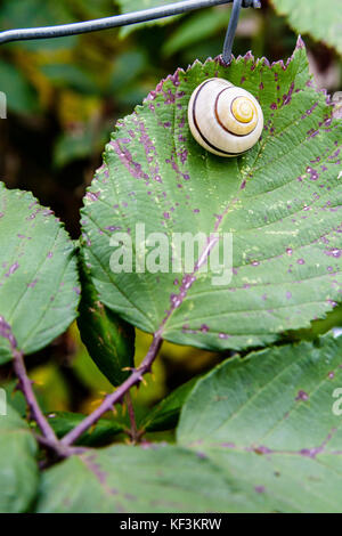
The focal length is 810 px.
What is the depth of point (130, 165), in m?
0.220
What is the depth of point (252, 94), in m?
0.223
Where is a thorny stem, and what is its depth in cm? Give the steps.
Position in the image: (116, 394)
Edges: (66, 445), (162, 340)
Size in pixels = √((162 - 66)² + (445 - 340)²) = 142 px
Actual size ≈ 3.5 cm
Depth = focal length × actual size / size in pixels = 810 × 3.5 / 142 = 20.0 cm
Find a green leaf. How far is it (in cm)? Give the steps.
Position in the image: (136, 484)
Edges: (42, 484), (229, 484)
Size in pixels = 229 - 42 = 187 px
Actual size ≈ 4.1 cm
Depth = focal length × actual size / size in pixels = 810 × 4.1 / 187 = 17.8 cm
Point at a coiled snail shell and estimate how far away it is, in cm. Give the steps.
Position in the image: (225, 118)
Edges: (197, 87), (250, 147)
Size in pixels = √((250 - 197)² + (147 - 87)²) = 80 px
Actual size ≈ 2.2 cm
Depth = focal length × actual size / size in pixels = 810 × 2.2 / 80 = 22.3 cm
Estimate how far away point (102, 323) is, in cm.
21.7
